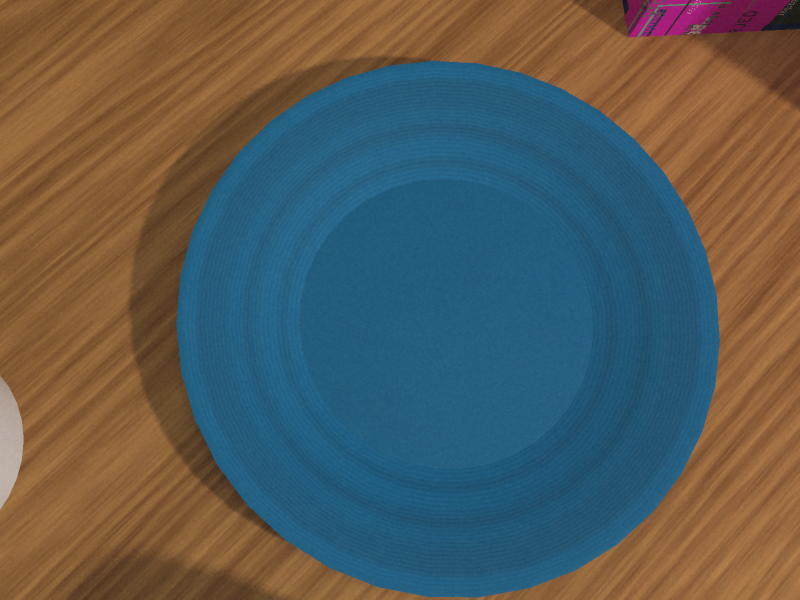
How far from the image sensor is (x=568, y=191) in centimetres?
34.3

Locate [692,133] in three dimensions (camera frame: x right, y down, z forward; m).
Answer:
(0.137, -0.078, 0.364)

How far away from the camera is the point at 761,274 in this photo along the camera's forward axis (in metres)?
0.351

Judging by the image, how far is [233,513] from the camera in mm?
312

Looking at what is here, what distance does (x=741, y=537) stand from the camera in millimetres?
325

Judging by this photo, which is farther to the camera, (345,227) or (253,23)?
(253,23)

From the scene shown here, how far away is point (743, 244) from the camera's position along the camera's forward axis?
35.3 centimetres

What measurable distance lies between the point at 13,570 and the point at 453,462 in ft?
0.580

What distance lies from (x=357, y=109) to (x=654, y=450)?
187mm

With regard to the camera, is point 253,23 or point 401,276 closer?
point 401,276

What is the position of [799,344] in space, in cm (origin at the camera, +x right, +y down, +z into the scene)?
(17.7, 2.0, 34.5)

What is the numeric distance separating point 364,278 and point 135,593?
154 millimetres

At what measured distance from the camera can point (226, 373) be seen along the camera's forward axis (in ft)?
1.009

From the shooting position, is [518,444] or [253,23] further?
[253,23]

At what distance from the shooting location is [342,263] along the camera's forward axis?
1.095ft

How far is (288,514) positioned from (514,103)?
196 mm

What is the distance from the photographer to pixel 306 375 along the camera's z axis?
0.322m

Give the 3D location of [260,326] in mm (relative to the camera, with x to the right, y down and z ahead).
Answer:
(-57, 11, 320)

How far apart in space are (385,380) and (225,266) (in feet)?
0.264

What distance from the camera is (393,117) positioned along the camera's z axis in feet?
1.110

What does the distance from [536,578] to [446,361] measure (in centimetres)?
9.2
